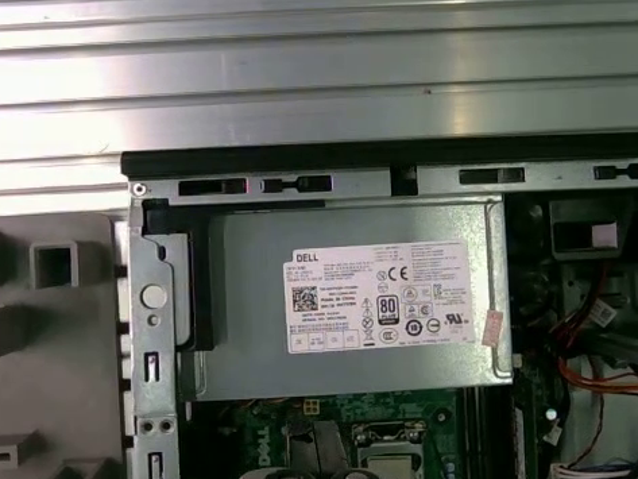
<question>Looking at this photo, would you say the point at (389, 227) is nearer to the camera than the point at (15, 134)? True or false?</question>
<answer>true</answer>
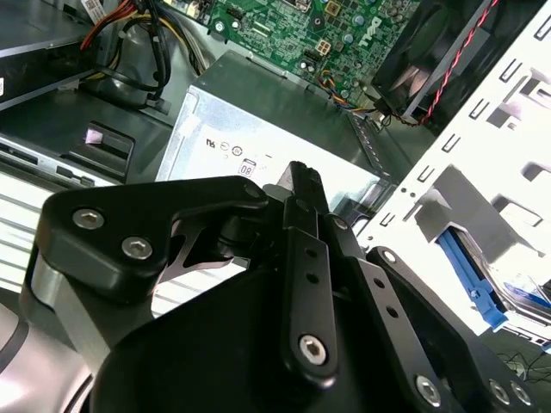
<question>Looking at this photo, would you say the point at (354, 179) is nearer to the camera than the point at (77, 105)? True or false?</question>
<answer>true</answer>
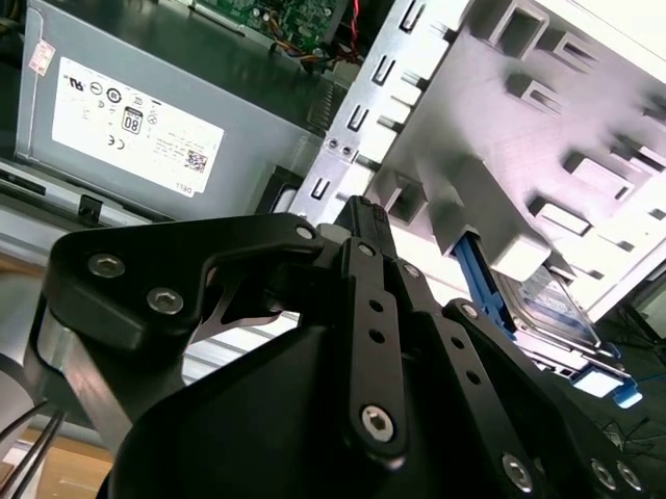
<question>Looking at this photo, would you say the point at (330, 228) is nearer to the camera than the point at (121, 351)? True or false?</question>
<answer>false</answer>
